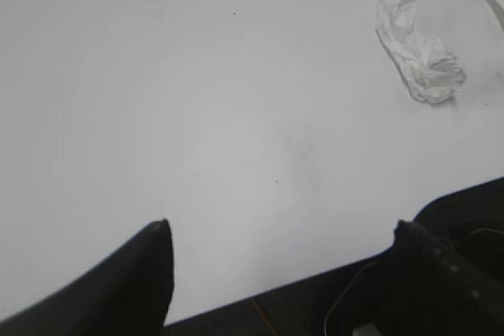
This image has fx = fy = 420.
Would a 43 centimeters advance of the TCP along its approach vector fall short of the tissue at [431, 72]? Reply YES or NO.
NO.
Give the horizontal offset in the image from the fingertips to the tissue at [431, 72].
Right 122 millimeters.
